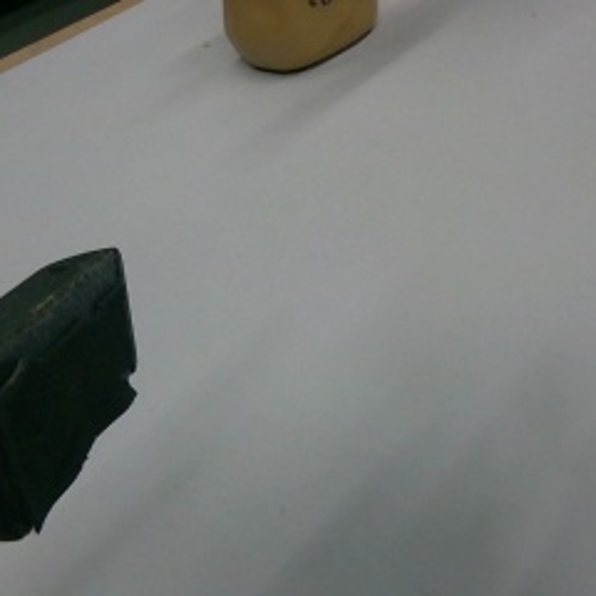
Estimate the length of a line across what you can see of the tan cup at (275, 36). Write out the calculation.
True size ≈ 7.1 cm
Endpoints: (229, 36), (363, 36)
Apparent size = 363 - 229 = 134 px
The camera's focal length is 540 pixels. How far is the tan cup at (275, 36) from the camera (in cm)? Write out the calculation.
Distance = focal length * true size / apparent size = 540 * 7.1 / 134 = 28.6 cm
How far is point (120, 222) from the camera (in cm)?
22.2
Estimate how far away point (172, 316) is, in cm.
18.0
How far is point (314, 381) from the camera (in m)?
0.15
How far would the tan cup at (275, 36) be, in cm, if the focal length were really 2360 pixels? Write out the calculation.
Distance = focal length * true size / apparent size = 2360 * 7.1 / 134 = 125.0 cm
